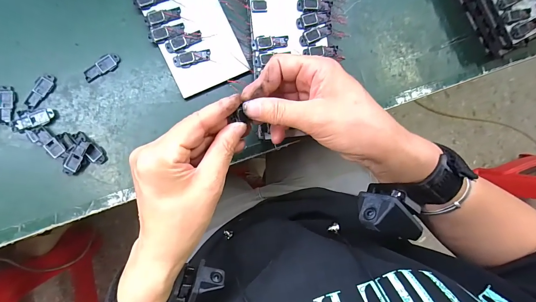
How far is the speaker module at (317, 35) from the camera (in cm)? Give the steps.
Endpoints: (299, 42), (331, 28)
Actual size ≈ 3.8 cm
Size in pixels = √((331 - 299)² + (42 - 28)²) = 35 px
Focal length ≈ 270 px
Depth = focal length · actual size / size in pixels = 270 · 3.8 / 35 = 29.3 cm
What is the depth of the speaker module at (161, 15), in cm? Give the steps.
Endpoints: (145, 20), (180, 15)
Actual size ≈ 3.8 cm
Size in pixels = √((180 - 145)² + (20 - 15)²) = 35 px
Depth = focal length · actual size / size in pixels = 270 · 3.8 / 35 = 29.3 cm
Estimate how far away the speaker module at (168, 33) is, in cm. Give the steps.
Endpoints: (149, 38), (184, 25)
Actual size ≈ 4.0 cm
Size in pixels = √((184 - 149)² + (38 - 25)²) = 37 px
Depth = focal length · actual size / size in pixels = 270 · 4.0 / 37 = 29.2 cm
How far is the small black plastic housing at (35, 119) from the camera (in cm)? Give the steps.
Endpoints: (11, 124), (55, 113)
Actual size ≈ 4.6 cm
Size in pixels = √((55 - 11)² + (124 - 113)²) = 45 px
Depth = focal length · actual size / size in pixels = 270 · 4.6 / 45 = 27.6 cm
